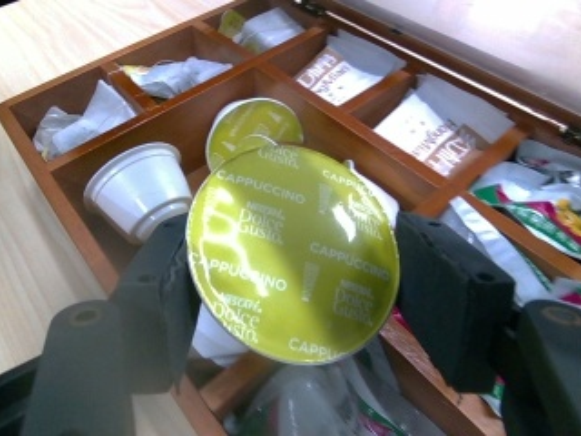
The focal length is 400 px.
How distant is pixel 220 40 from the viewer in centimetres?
23.5

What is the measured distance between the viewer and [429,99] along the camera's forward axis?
0.209 meters

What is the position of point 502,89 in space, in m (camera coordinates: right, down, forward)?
(0.098, -0.060, 0.190)

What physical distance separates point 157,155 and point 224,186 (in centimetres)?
11.3

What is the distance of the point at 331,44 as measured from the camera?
0.240m

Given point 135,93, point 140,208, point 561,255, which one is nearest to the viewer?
point 561,255

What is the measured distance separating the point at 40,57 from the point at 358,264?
1.155 feet

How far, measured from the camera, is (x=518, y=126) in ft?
0.608

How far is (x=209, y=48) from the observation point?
0.240 meters

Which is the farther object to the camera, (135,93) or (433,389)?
(135,93)

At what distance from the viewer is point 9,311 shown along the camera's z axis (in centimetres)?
18.4

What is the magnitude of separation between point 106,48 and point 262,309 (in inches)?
13.14

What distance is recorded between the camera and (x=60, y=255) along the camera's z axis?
202 mm

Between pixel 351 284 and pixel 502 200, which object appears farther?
pixel 502 200

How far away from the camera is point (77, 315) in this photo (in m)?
0.062

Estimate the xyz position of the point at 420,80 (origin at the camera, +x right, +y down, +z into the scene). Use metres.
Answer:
(0.068, -0.072, 0.211)
